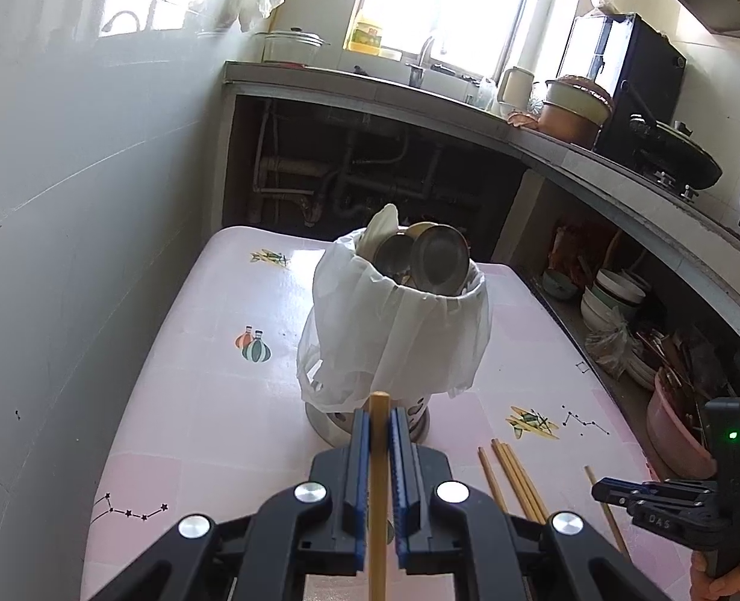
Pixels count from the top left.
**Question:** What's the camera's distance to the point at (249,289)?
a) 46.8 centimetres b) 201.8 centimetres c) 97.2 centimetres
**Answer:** a)

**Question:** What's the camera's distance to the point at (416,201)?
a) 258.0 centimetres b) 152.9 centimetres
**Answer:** b)

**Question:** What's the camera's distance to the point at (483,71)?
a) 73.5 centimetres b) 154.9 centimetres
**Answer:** b)

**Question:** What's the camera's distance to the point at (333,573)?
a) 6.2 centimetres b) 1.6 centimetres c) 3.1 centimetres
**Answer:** a)

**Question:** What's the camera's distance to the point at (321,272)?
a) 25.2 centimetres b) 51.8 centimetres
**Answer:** a)

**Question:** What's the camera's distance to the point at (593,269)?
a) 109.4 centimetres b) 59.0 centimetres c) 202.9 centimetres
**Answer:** a)

